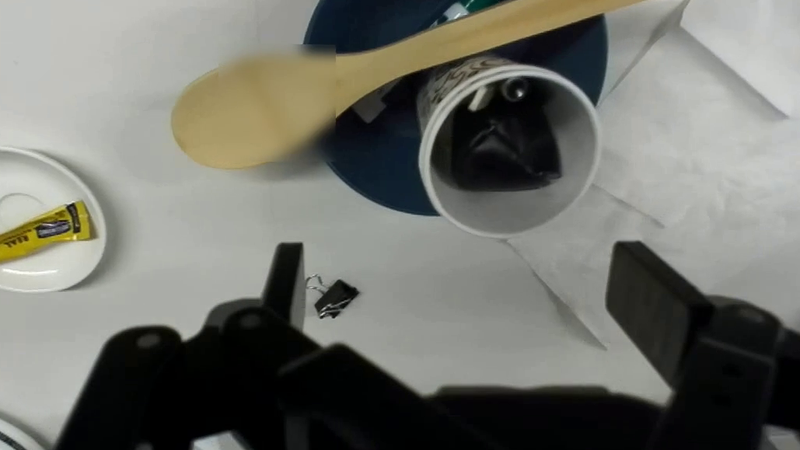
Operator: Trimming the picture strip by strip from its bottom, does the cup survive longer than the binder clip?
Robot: yes
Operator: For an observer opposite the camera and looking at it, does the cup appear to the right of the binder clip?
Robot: no
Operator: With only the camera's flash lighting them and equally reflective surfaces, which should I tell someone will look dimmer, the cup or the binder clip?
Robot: the binder clip
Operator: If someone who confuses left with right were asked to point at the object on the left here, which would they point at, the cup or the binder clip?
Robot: the cup
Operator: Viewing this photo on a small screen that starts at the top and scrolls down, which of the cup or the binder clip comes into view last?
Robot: the binder clip
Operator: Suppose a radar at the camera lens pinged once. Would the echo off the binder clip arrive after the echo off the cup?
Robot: yes
